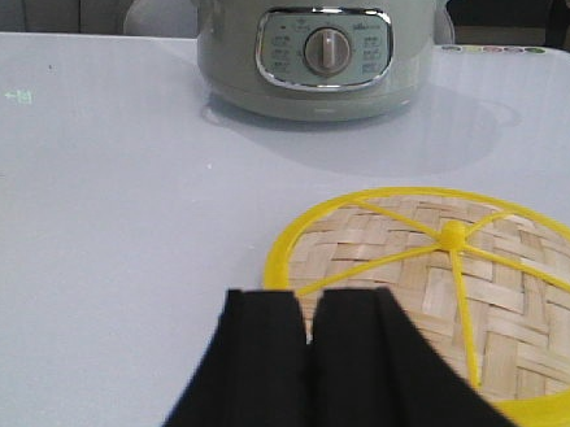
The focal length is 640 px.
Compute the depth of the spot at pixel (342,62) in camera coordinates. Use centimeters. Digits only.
54.7
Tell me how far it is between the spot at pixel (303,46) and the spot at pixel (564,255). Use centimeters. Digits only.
27.3
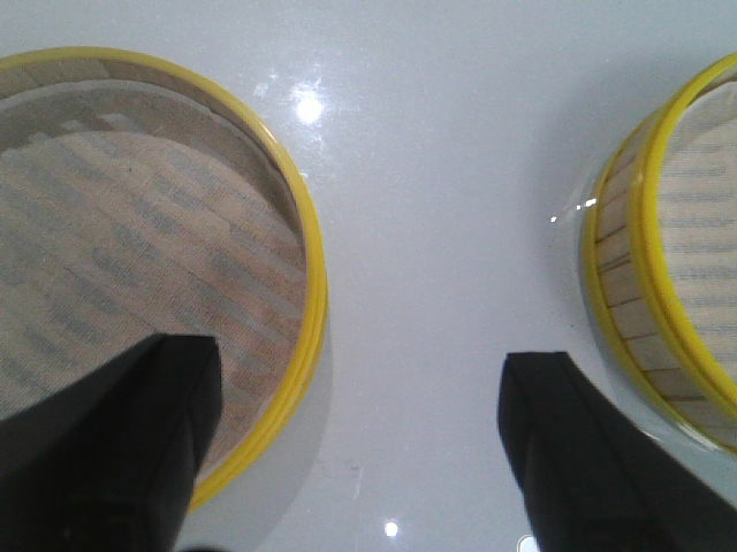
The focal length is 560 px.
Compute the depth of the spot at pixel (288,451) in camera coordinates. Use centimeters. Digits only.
29.1
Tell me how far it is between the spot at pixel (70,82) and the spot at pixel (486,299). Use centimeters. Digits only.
24.5
